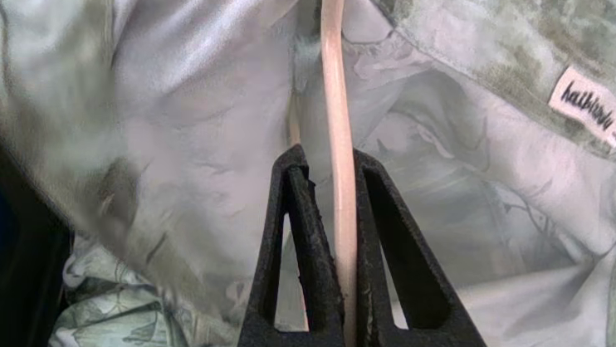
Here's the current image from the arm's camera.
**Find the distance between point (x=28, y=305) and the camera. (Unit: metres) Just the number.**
0.411

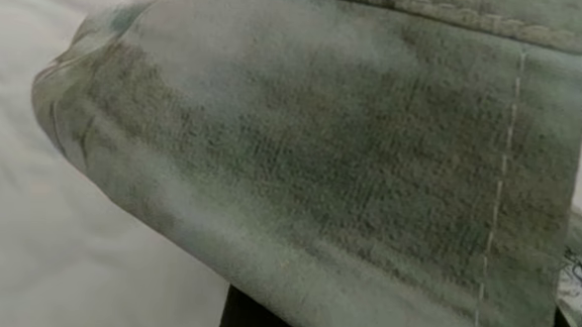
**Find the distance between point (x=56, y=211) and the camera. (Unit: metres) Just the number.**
0.402

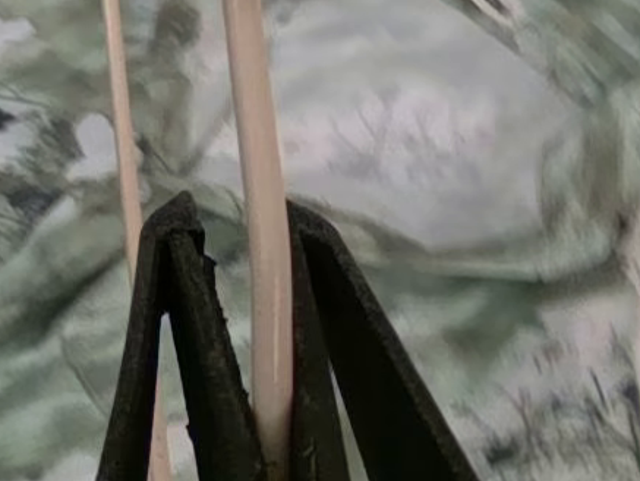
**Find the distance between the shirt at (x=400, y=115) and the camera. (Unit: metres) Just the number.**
0.456

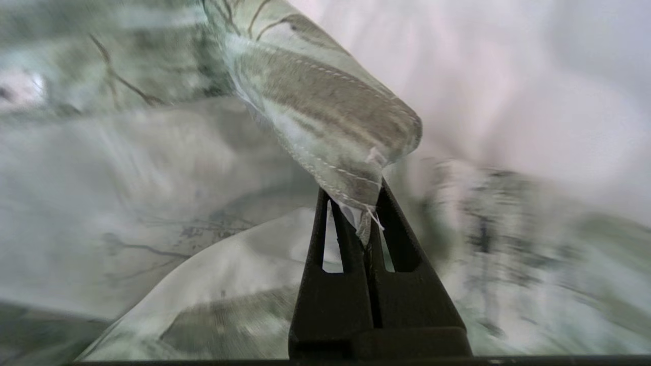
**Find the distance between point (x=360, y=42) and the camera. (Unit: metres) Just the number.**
0.235

